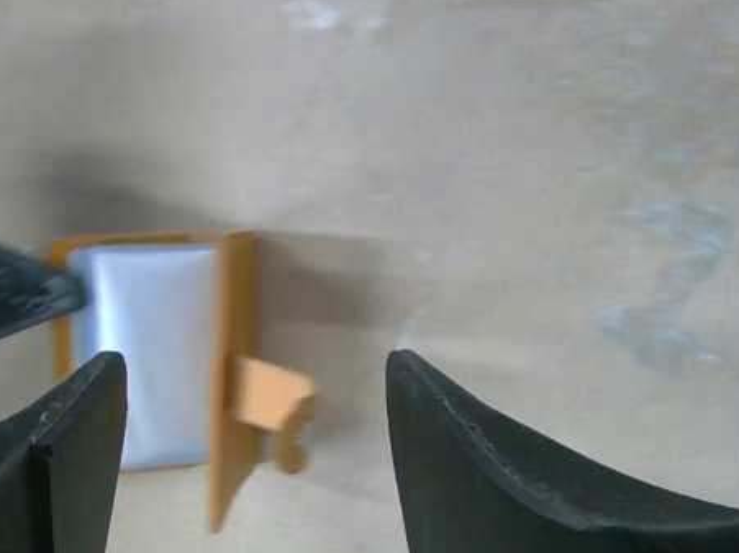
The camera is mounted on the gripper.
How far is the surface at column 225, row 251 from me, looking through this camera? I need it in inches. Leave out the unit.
10.8
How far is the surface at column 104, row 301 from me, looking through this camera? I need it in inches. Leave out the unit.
10.8
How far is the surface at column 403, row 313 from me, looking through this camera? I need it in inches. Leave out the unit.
11.1
